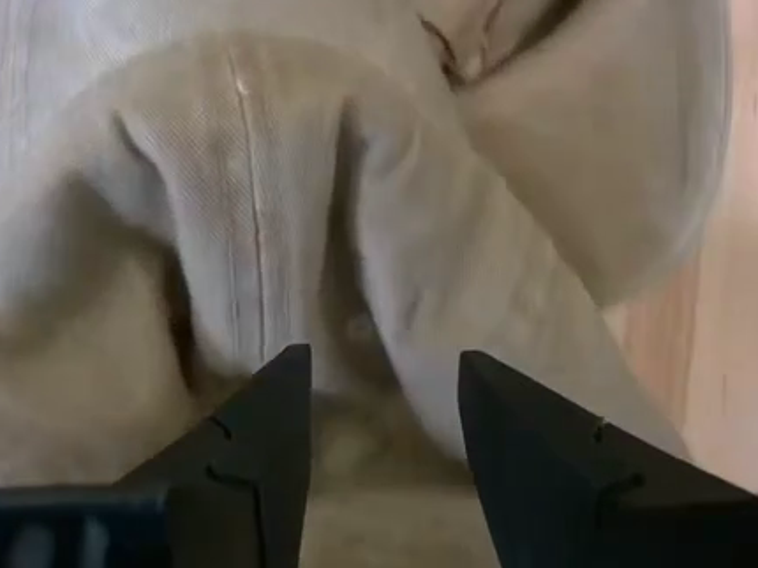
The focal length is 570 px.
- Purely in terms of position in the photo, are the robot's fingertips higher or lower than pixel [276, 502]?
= Higher.
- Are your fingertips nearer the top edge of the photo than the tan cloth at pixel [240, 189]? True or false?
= False.
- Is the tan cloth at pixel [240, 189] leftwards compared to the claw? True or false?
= True.
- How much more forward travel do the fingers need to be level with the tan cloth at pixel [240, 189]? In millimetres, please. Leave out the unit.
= 21
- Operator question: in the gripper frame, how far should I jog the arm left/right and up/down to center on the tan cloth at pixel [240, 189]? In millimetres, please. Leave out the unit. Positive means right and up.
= [-31, 31]
